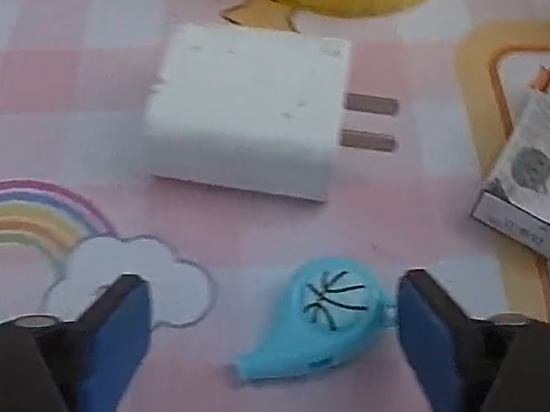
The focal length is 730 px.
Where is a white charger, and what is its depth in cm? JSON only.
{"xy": [246, 107], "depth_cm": 18.7}
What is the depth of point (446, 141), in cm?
21.4
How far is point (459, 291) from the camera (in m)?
0.184
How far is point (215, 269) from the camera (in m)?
0.187
